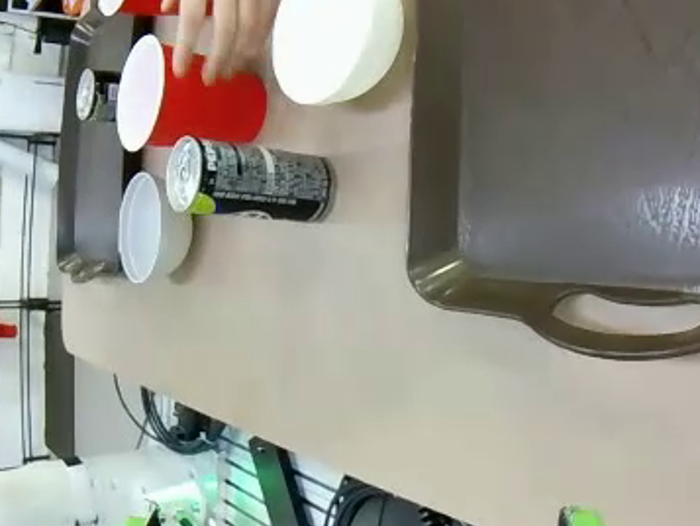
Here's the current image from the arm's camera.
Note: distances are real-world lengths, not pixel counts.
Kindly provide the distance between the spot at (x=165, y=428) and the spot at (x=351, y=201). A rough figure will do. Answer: 642 mm
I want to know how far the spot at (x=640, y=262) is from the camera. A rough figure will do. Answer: 330 mm
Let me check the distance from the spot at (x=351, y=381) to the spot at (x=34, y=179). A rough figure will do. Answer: 3555 mm
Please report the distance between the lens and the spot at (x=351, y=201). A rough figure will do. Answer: 510 mm
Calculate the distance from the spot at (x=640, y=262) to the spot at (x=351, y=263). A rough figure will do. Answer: 227 mm
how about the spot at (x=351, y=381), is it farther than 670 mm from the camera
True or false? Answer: false
